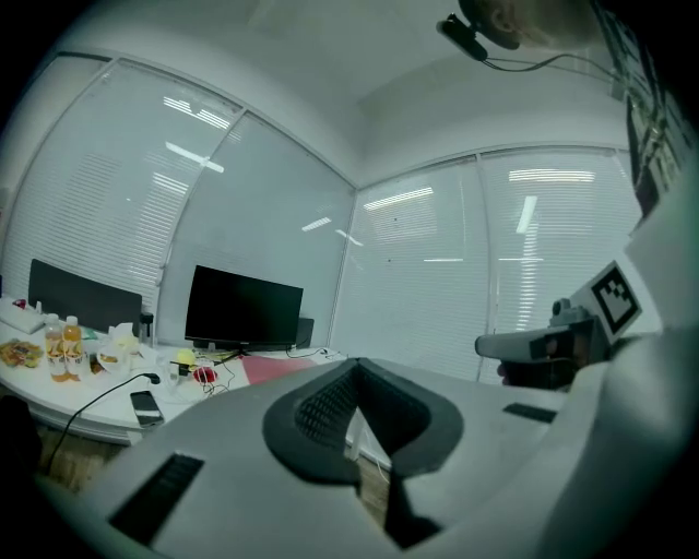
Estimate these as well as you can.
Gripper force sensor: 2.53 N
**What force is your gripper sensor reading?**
2.53 N

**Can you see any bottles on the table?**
Yes, there are bottles with orange contents on the left side of the table.

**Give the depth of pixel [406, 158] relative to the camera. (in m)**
1.31 m

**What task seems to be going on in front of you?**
No clear task can be made out; the gripper is just held near a cluttered desk.

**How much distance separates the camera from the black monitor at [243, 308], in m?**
0.77 m

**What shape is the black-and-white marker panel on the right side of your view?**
The marker panel is square.

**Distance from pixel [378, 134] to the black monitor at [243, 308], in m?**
2.29 m

